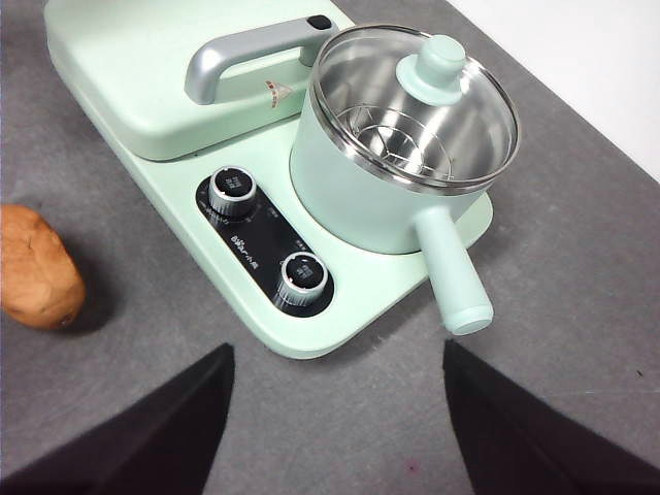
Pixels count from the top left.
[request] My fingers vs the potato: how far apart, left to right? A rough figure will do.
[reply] Left 0.19m.
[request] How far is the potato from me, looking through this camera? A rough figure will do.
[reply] Approximately 0.29m.
